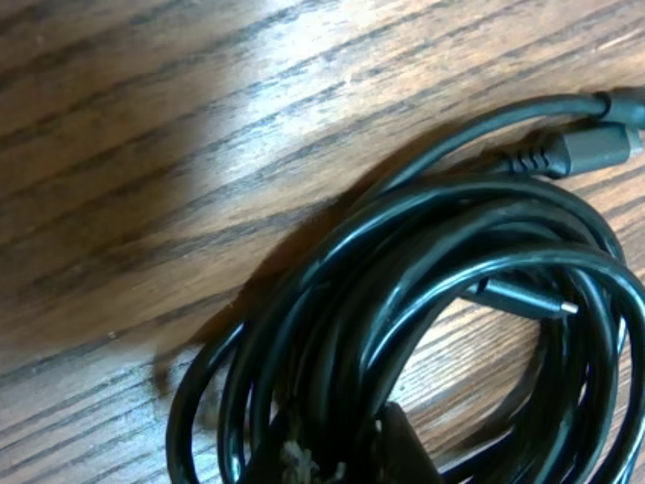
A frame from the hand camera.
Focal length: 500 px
- State how much farther from the camera the spot at pixel column 120, row 372 is than the spot at pixel column 101, row 49.
- 2.0 centimeters
- Report the depth value at the spot at pixel column 449, row 191.
- 9.8 centimeters
- Nearer to camera: the spot at pixel column 580, row 434, or the spot at pixel column 210, row 346?
- the spot at pixel column 210, row 346
